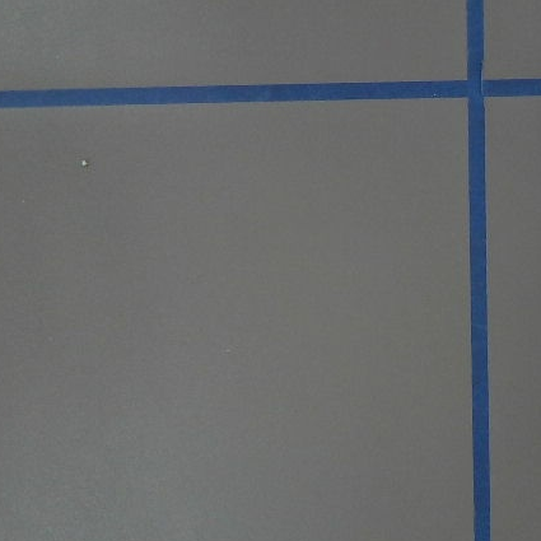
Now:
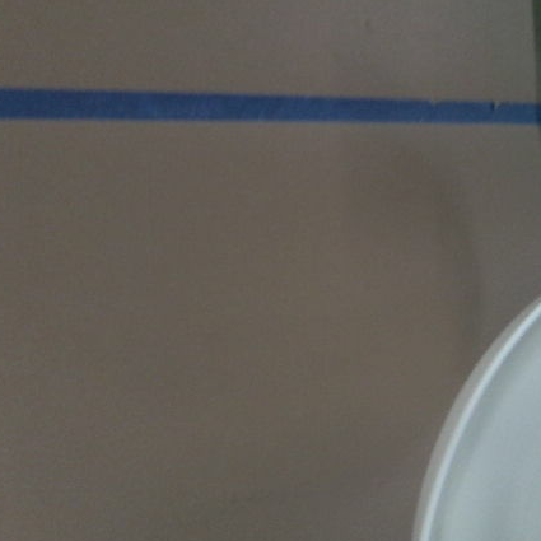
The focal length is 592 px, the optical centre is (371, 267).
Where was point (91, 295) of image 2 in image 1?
out of view
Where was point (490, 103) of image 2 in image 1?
out of view
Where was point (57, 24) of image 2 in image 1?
out of view
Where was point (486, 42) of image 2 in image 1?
out of view
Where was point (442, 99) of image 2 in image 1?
out of view
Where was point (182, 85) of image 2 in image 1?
out of view
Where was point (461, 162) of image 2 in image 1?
out of view
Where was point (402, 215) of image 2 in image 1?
out of view
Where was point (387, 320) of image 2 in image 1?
out of view
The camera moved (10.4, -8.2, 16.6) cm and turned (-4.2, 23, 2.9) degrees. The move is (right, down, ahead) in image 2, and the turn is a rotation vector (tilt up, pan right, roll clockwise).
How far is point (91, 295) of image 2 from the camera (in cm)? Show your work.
Match in image 1: out of view, so can't triangulate
Estimated depth ≈ 21.2 cm
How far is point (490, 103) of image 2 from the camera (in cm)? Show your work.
Match in image 1: out of view, so can't triangulate
Estimated depth ≈ 26.8 cm
